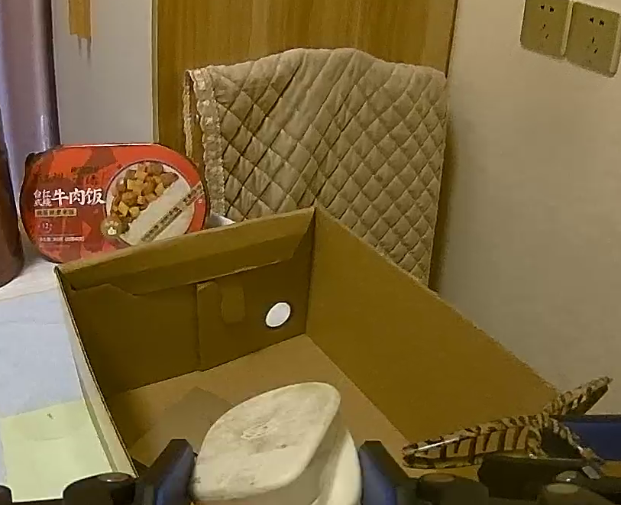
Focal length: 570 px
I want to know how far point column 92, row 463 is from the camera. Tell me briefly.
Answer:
The camera is 371 mm from point column 92, row 463.
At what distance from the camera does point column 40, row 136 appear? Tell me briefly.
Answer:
1354 mm or so.
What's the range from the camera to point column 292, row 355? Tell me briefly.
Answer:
493 mm or so.
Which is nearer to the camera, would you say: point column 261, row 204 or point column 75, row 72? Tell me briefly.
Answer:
Point column 261, row 204, I think.
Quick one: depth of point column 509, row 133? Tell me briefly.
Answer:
The depth is 857 mm.
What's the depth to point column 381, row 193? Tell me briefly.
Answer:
Its depth is about 850 mm.
